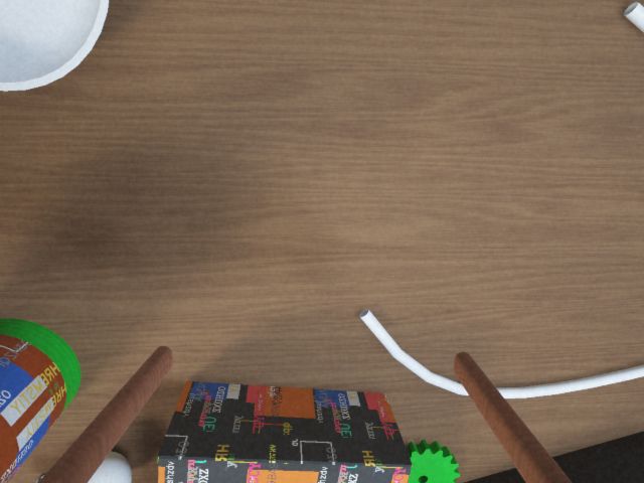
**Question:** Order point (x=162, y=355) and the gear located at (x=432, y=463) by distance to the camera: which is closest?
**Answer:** point (x=162, y=355)

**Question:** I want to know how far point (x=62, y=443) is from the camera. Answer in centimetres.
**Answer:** 22.5

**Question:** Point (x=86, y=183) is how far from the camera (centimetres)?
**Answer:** 18.4

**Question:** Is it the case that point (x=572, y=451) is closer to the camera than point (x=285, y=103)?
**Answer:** no

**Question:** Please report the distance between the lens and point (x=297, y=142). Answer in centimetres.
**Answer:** 18.8

